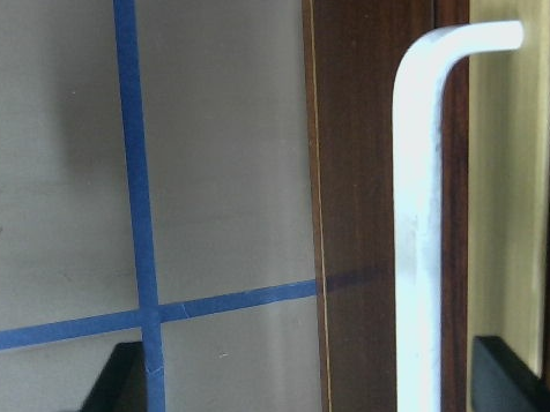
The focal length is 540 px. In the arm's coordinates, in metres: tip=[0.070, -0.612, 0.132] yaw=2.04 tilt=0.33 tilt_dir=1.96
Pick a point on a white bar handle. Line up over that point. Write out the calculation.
White bar handle: at (416, 227)
Where the gripper would land: (207, 234)
Error right in the image ≈ 0.023 m
Error up in the image ≈ 0.041 m
Image right, in the arm's axes = (cos(yaw), sin(yaw)) = (cos(2.04), sin(2.04)) = (-0.452, 0.892)
Image up, in the arm's axes = (-sin(yaw), cos(yaw)) = (-0.892, -0.452)
Move = error right × image right + error up × image up = 0.023 × (-0.452, 0.892) + 0.041 × (-0.892, -0.452) = (-0.047, 0.002) m
Target = tip + move = (0.070, -0.612) + (-0.047, 0.002) = (0.023, -0.610) m
Length of the move = √((-0.047)² + 0.002²) = 0.047 m
Lined up already (within 0.02 m)? 0.047 ≥ 0.02, so no
